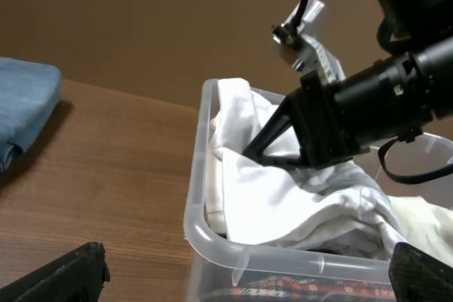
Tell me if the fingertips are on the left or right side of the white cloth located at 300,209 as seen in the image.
left
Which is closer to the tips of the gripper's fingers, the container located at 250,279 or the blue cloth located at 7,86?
the container
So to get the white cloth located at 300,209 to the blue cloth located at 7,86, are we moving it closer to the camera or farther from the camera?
farther
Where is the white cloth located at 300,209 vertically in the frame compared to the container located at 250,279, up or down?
up
